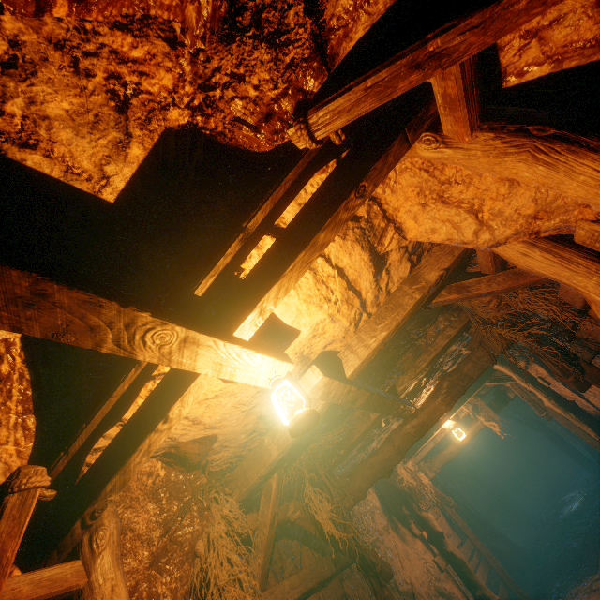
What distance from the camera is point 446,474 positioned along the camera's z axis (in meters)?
14.0

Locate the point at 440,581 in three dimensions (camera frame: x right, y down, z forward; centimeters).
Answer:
(294, 591, 629)

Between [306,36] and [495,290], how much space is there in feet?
9.71

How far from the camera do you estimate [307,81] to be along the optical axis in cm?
141

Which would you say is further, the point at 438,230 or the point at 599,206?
the point at 438,230

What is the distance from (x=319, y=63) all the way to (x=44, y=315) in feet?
5.23

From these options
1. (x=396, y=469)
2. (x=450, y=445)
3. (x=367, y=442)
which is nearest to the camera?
(x=367, y=442)

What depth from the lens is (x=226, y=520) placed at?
323 cm

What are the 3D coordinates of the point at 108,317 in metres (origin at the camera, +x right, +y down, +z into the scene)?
(-0.87, 0.08, 1.37)

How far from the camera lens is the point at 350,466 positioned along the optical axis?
680cm

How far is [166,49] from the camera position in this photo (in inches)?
52.9

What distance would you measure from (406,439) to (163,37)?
18.0 ft

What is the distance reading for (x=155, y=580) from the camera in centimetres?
271

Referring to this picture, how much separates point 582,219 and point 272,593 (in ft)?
15.2

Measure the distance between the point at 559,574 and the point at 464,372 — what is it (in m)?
9.87

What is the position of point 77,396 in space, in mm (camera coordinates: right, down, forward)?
(-1573, 679, 2119)

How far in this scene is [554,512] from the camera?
1475cm

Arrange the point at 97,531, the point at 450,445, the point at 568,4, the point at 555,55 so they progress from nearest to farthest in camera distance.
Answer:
the point at 568,4, the point at 555,55, the point at 97,531, the point at 450,445

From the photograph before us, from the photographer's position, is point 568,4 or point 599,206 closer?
point 568,4

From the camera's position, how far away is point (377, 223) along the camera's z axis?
2723 millimetres

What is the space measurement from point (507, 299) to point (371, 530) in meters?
5.60

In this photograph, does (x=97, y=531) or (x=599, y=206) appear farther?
(x=97, y=531)

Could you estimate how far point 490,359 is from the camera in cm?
465
